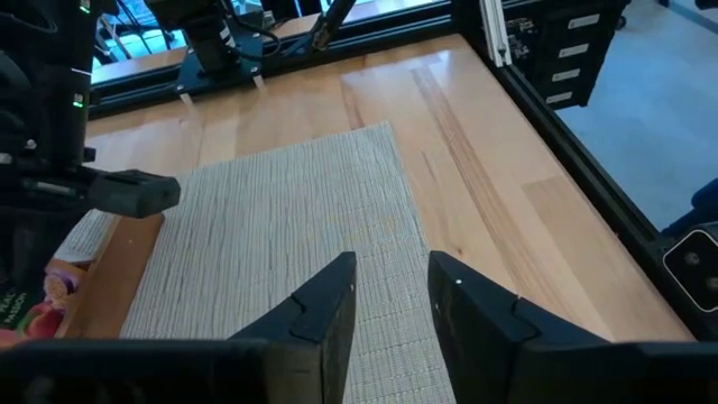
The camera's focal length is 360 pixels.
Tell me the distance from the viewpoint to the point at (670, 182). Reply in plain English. Its depth is about 1184 millimetres.
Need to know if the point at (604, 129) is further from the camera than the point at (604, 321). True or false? True
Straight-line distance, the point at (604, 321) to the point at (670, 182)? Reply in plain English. It's about 1274 millimetres.
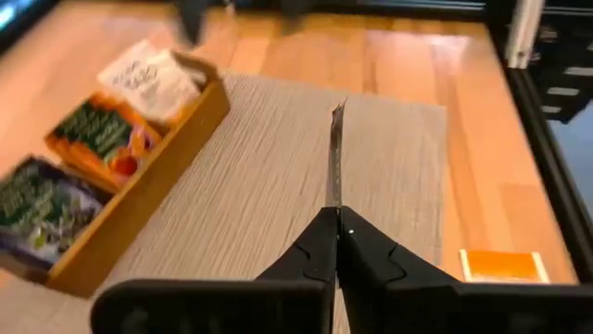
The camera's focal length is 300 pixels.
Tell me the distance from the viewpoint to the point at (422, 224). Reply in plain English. Its depth is about 280 millimetres.
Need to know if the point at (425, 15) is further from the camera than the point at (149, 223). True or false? True
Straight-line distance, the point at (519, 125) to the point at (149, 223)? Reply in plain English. It's about 417 millimetres.
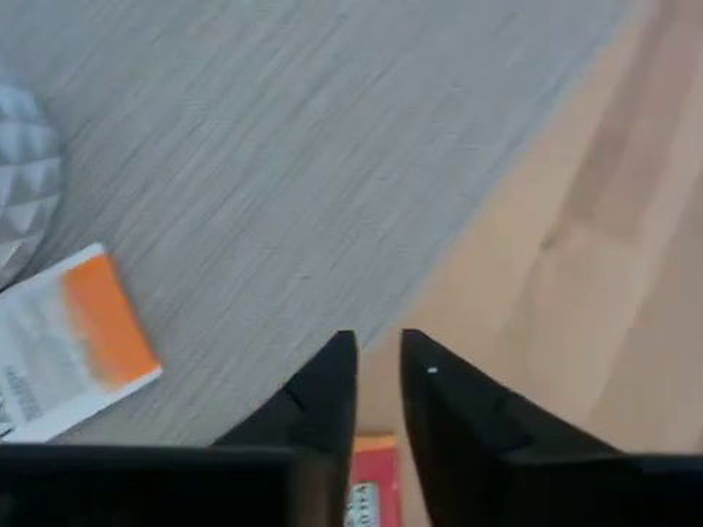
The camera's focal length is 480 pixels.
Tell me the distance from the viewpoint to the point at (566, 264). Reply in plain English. Its depth is about 204 millimetres.
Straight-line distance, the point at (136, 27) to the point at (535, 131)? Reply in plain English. It's about 185 millimetres.
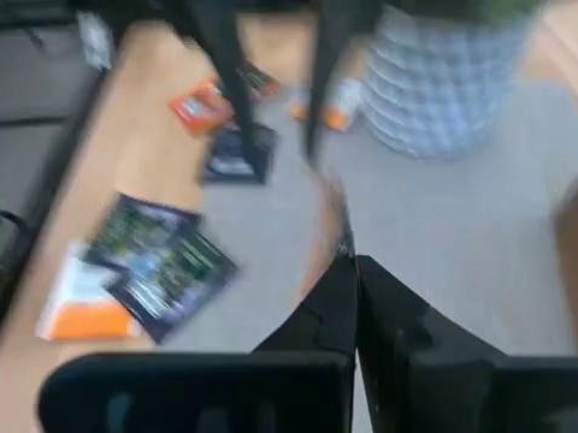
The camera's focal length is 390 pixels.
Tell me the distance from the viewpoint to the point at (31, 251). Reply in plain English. Its depth is about 335 millimetres.
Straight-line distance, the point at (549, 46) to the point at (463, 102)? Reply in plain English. It's about 256 millimetres.
